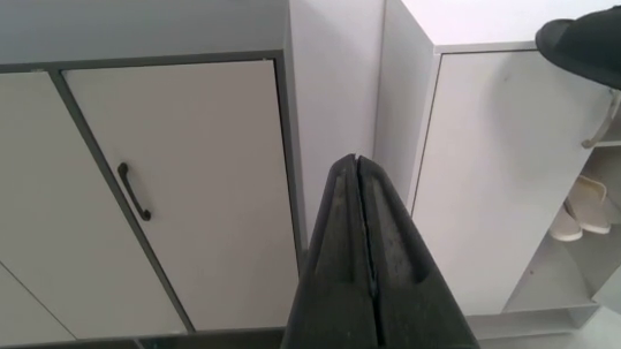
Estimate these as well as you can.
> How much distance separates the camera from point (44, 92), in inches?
roughly 15.9 inches
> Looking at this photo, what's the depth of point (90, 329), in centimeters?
roughly 71.5 centimeters
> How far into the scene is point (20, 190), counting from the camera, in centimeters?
roughly 48.7 centimeters
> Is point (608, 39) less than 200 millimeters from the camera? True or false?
false
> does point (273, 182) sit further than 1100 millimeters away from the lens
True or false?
false
